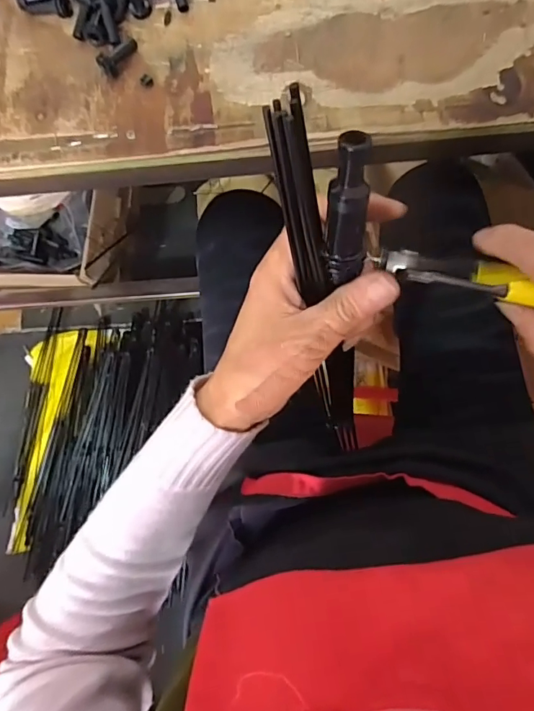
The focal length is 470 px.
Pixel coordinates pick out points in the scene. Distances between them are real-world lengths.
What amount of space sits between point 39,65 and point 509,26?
1.337ft

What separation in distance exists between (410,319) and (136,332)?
2.527 ft

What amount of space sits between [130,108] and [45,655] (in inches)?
16.18

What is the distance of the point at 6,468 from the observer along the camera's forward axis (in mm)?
1158

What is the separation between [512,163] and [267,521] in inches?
38.46

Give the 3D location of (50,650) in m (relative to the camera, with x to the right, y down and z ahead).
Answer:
(-0.132, 0.180, 0.316)

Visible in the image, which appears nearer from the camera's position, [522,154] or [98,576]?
[98,576]

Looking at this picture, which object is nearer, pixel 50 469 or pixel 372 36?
pixel 372 36

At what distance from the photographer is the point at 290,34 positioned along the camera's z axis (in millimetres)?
387

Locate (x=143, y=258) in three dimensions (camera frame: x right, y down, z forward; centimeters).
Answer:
(-29.8, -24.3, 115.9)

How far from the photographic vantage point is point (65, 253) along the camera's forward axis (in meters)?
0.983

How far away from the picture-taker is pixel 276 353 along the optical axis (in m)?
0.247

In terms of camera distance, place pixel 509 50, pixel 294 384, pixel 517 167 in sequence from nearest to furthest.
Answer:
pixel 294 384 → pixel 509 50 → pixel 517 167

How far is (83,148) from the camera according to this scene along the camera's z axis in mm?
406

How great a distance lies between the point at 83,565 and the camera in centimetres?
31.3

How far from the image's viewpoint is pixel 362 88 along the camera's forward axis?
1.227 ft

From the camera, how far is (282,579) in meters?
0.254

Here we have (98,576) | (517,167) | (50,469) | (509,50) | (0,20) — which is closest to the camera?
(98,576)

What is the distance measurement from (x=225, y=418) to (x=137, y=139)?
27.3 cm

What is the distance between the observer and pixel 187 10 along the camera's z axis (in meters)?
0.399

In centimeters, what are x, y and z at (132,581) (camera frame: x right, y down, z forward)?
(-8.6, 14.5, 32.4)

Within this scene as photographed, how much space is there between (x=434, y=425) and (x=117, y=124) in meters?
0.417
